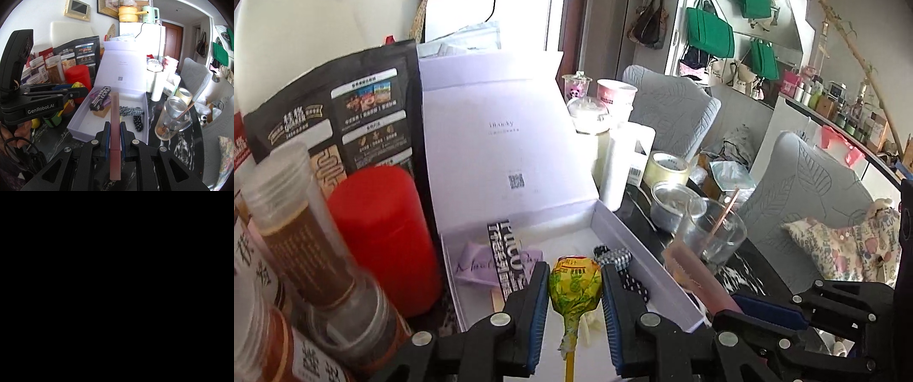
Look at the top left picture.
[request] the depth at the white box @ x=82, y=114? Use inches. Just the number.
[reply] 12.1
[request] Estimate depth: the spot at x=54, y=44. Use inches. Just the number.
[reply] 12.8
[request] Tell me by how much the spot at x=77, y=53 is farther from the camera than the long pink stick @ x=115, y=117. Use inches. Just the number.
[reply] 9.0
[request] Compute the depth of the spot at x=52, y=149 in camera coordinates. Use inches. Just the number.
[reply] 8.4
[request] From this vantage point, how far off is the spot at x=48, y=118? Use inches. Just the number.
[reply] 9.7
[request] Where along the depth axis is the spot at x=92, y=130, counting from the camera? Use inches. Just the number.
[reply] 11.1
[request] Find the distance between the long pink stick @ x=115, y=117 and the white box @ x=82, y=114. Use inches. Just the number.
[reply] 8.7
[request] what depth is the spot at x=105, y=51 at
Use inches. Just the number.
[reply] 17.2
